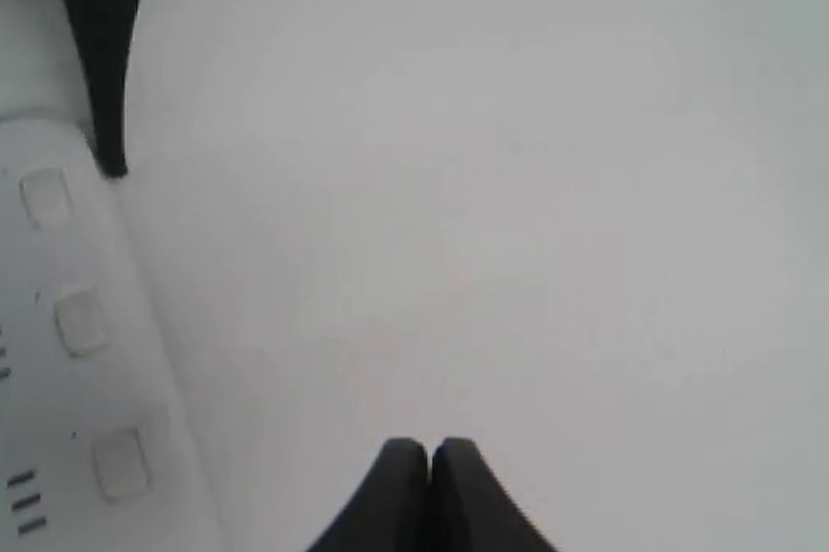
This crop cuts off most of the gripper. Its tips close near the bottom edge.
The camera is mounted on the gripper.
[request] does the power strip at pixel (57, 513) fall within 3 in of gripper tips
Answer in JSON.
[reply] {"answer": false}
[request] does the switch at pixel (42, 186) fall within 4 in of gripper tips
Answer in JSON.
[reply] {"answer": false}
